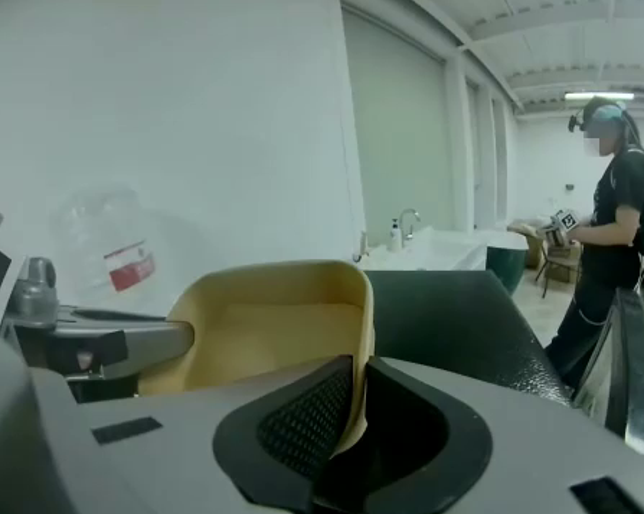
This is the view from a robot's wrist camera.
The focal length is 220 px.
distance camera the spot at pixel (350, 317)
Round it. 15 centimeters
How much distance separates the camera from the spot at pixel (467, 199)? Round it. 192 centimeters
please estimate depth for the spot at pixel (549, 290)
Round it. 153 centimeters
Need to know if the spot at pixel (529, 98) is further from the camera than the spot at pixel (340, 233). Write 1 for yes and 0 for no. 1
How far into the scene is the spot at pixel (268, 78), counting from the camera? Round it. 77 centimeters
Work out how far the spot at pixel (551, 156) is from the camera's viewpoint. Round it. 244 centimeters
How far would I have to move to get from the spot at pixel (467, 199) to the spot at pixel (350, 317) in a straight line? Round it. 241 centimeters
